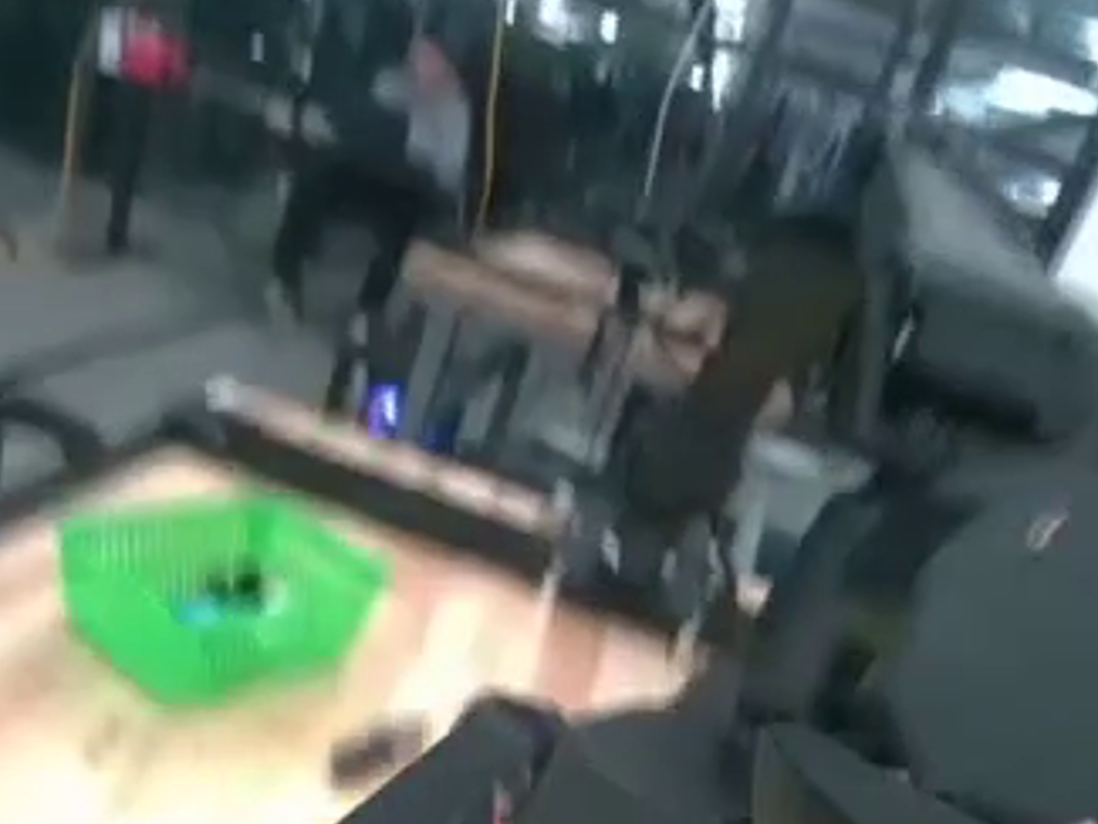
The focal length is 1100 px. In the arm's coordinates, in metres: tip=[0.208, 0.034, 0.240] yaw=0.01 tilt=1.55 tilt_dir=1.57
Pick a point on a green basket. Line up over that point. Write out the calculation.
Green basket: at (197, 646)
Spot straight below the gripper: below the image
Error right in the image ≈ -0.112 m
Error up in the image ≈ 0.378 m
Image right, in the arm's axes = (cos(yaw), sin(yaw)) = (cos(0.01), sin(0.01)) = (1.000, 0.010)
Image up, in the arm's axes = (-sin(yaw), cos(yaw)) = (-0.010, 1.000)
Move = error right × image right + error up × image up = -0.112 × (1.000, 0.010) + 0.378 × (-0.010, 1.000) = (-0.116, 0.377) m
Target = tip + move = (0.208, 0.034) + (-0.116, 0.377) = (0.092, 0.411) m
Distance to move = √((-0.116)² + 0.377²) = 0.394 m
Lined up to begin with (within 0.02 m)? 0.394 ≥ 0.02, so no
